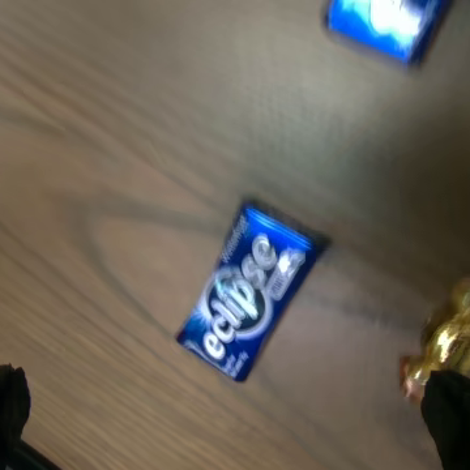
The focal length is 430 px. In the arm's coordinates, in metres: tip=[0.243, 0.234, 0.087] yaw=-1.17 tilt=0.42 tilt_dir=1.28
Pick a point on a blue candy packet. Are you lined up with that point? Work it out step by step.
Blue candy packet: pixel (248, 290)
Spot straight below the gripper: (297, 272)
Gap right in the picture: about -0.021 m
Gap up in the picture: about -0.011 m
Picture right, in the arm's axes = (cos(yaw), sin(yaw)) = (cos(-1.17), sin(-1.17)) = (0.390, -0.921)
Picture up, in the arm's axes = (-sin(yaw), cos(yaw)) = (0.921, 0.390)
Move = gap right * picture right + gap up * picture up = -0.021 * (0.390, -0.921) + (-0.011) * (0.921, 0.390) = (-0.018, 0.015) m
New position = tip + move = (0.243, 0.234) + (-0.018, 0.015) = (0.225, 0.249) m
Length of the move = sqrt((-0.018)^2 + 0.015^2) = 0.023 m
Lined up (within 0.02 m)? 0.023 >= 0.02, so no
